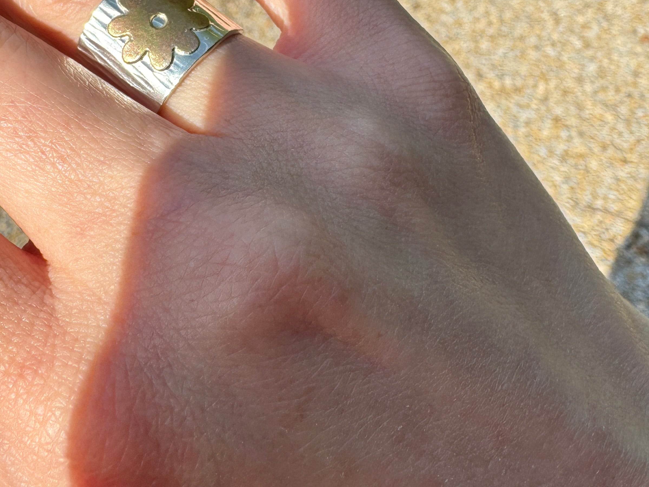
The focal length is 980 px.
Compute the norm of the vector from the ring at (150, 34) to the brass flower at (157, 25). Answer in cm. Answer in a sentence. The brass flower at (157, 25) lies at a distance from the ring at (150, 34) of about 0.2 centimetres.
